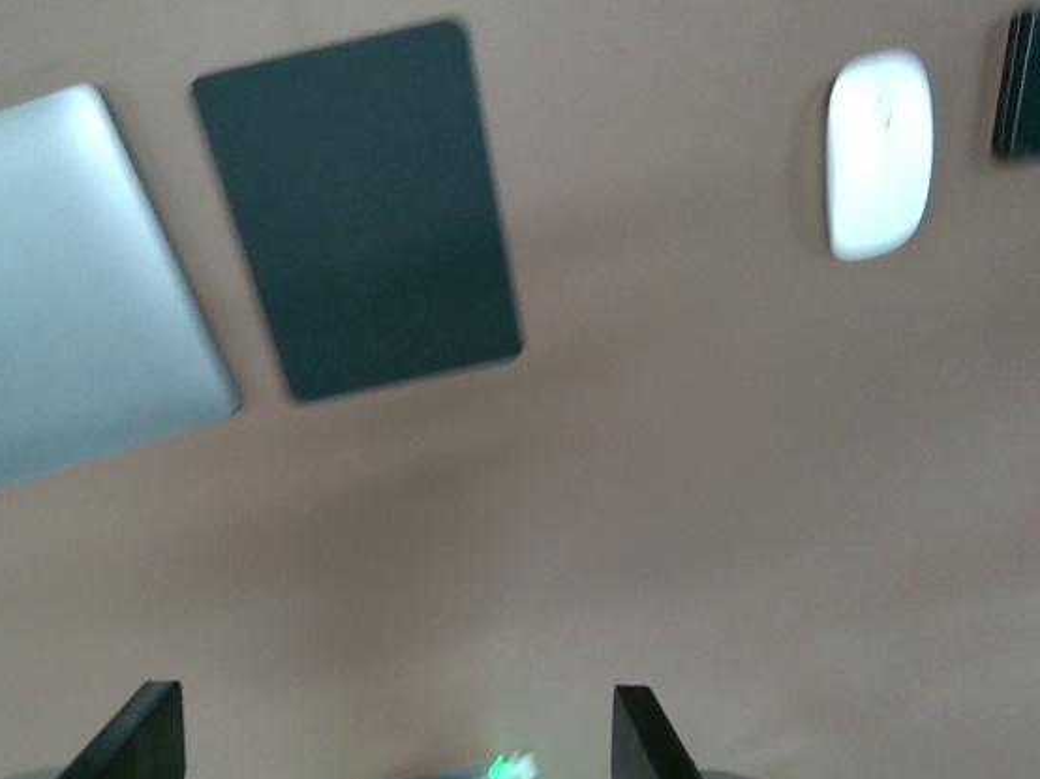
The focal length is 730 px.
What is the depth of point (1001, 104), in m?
0.44
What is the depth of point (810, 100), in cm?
43.2
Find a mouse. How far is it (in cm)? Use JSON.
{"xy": [881, 151], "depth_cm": 43.3}
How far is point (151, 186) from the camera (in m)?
0.43
